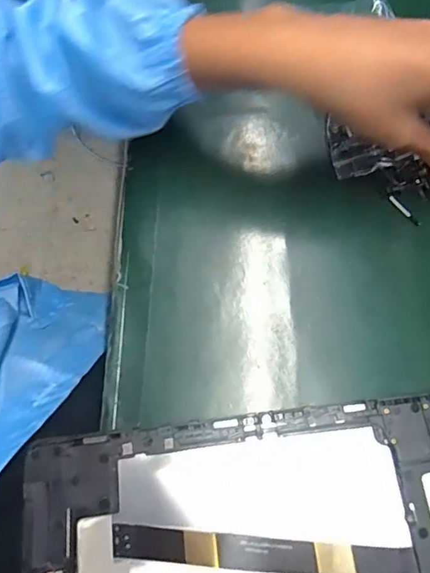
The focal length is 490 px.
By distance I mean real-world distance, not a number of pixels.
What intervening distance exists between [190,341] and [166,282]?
0.04m

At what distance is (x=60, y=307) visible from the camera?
497 mm

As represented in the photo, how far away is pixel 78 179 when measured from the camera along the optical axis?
1168 mm

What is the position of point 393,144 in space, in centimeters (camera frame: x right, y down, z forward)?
(10.1, -8.1, 27.1)

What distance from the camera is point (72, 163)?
118.7 centimetres

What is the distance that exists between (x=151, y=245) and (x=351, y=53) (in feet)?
0.54

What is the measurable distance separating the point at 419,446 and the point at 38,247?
102.2cm

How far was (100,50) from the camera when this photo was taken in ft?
0.81

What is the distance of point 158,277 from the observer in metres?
0.31

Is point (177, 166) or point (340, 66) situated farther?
point (177, 166)

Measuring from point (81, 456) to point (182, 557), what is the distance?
0.07m

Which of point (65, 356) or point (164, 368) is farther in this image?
point (65, 356)

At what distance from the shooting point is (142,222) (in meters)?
0.33

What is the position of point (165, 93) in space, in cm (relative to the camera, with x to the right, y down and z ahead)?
(-2.8, -11.1, 27.2)

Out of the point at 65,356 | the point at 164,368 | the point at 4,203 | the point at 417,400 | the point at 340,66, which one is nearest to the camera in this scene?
the point at 340,66

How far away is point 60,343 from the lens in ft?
1.42

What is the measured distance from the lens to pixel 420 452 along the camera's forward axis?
26.1 centimetres

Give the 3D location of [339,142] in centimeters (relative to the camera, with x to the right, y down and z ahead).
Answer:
(8.8, -10.3, 34.0)

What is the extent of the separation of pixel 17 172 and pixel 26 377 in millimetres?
909

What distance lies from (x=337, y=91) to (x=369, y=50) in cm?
2.6

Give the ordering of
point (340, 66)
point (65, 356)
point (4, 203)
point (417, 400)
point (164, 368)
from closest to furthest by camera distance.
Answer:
point (340, 66)
point (417, 400)
point (164, 368)
point (65, 356)
point (4, 203)

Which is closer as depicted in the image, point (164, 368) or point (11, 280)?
point (164, 368)

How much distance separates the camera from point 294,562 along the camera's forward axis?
0.24 metres
